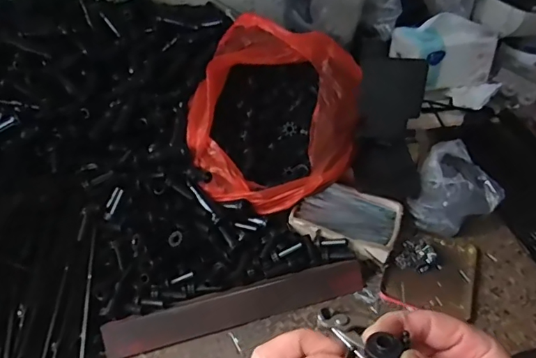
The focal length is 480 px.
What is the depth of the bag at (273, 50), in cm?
60.4
